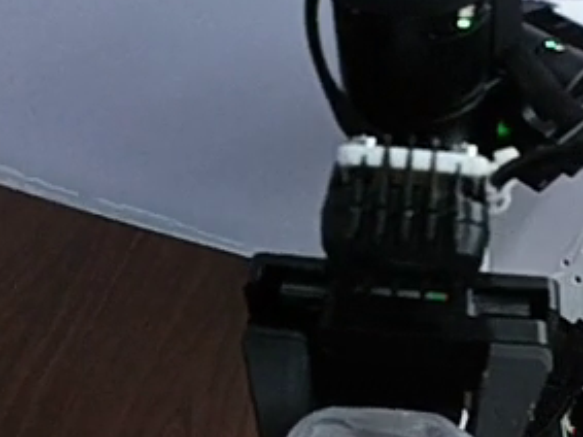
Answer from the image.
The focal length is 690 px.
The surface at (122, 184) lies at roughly 855 mm from the camera.
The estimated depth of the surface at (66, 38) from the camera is 771 mm.
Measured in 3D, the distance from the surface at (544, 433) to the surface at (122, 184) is 569 mm.
